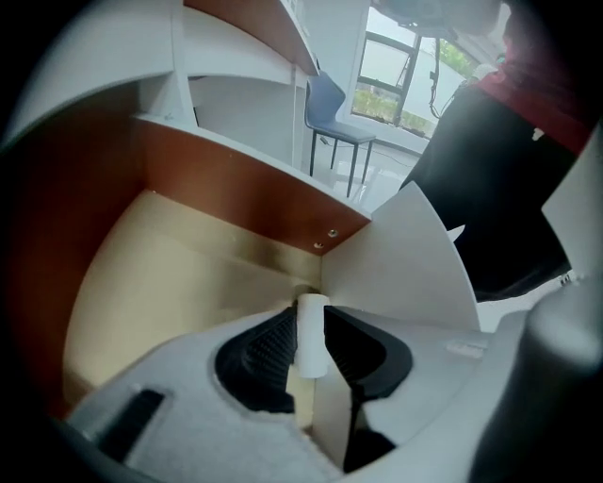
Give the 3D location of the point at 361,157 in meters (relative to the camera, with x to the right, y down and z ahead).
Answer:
(0.797, -1.161, 1.758)

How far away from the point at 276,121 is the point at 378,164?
1.727m

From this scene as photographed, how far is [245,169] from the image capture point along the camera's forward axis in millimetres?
120

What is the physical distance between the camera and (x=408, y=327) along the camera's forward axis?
5.9 cm

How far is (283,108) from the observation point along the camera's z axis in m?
0.498

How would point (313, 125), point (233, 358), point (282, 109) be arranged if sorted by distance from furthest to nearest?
point (313, 125), point (282, 109), point (233, 358)

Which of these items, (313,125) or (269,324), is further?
(313,125)

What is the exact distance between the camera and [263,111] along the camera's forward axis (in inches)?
19.99

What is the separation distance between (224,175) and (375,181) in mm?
1692

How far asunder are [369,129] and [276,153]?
111.81 inches

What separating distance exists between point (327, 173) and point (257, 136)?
0.924 meters

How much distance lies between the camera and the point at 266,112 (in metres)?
0.512

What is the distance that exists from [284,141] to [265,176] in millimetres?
661

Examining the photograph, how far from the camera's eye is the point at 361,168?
155.4cm

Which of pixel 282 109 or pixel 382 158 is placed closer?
pixel 282 109

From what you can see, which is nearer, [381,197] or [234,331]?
[234,331]

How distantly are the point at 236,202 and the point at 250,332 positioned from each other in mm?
133

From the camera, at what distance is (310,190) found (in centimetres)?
13.7

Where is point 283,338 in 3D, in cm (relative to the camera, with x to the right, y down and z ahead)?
(-1.5, 6.7, 8.4)

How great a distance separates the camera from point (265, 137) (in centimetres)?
60.6

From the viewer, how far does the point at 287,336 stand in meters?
0.090

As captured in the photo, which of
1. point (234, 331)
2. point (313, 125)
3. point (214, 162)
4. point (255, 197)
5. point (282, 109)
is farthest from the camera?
point (313, 125)

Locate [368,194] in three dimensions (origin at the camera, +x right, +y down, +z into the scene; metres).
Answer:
(0.626, -0.436, 1.283)
